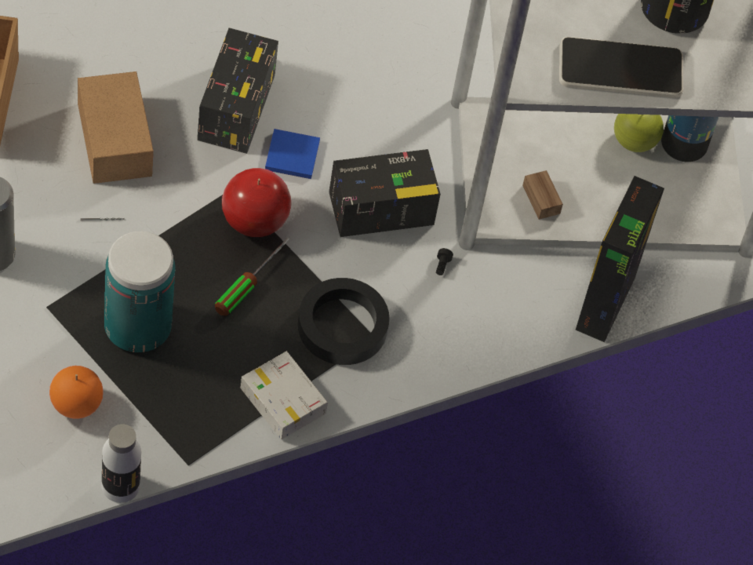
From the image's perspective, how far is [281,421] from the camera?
3.107 m

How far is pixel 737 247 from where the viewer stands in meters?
3.327

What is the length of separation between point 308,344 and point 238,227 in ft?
0.561

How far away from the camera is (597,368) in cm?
414.3

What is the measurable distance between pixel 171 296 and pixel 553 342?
1.541 feet

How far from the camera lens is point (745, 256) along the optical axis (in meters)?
3.329

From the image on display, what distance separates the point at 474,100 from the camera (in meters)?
3.404

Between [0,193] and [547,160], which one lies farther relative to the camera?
[547,160]

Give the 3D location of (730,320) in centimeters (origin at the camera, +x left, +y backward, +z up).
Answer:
(-55.3, -421.4, -5.9)

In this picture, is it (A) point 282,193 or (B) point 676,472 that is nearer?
(A) point 282,193

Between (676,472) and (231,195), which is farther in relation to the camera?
(676,472)

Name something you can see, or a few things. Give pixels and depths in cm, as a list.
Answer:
- jar (139,292): 305.9 cm
- tile (292,154): 333.7 cm

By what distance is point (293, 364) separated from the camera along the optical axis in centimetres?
315.0

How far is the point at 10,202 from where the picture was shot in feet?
10.213

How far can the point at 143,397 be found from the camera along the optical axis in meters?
3.138

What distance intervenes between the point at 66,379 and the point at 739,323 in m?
1.460

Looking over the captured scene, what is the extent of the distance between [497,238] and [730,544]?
913 millimetres

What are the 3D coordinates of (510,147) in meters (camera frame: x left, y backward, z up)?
(-0.167, -3.370, 0.169)
